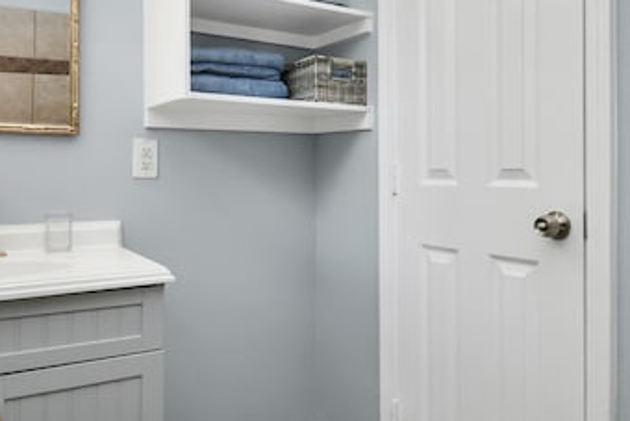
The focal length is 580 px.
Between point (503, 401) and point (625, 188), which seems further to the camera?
point (503, 401)

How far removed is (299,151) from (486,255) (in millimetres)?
890

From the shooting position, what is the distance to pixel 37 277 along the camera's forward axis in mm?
1283

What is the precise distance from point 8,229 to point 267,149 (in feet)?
2.93

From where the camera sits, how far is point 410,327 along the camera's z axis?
186 centimetres

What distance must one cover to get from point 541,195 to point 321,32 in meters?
1.08

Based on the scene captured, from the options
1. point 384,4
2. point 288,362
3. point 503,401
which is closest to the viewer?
point 503,401

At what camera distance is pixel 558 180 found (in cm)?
139

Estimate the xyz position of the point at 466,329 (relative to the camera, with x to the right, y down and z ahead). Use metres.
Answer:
(0.42, 0.33, 1.67)

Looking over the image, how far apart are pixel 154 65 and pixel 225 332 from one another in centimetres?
95

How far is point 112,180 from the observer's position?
6.05 ft

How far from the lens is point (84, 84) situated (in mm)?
1778

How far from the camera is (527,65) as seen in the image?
1445mm

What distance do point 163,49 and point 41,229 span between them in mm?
649

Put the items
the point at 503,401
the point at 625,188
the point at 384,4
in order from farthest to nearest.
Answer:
the point at 384,4 > the point at 503,401 > the point at 625,188

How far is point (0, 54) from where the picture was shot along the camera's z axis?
1650mm

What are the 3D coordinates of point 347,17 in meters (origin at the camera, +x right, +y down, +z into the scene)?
(0.11, -0.66, 1.95)

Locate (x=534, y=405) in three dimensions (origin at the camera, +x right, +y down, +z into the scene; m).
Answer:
(0.54, 0.48, 1.50)

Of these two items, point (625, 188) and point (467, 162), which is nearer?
point (625, 188)

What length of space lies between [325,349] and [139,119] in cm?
109

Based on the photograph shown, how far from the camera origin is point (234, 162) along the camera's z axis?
6.80 ft

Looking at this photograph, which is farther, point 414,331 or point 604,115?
point 414,331

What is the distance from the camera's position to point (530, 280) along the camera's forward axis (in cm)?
148
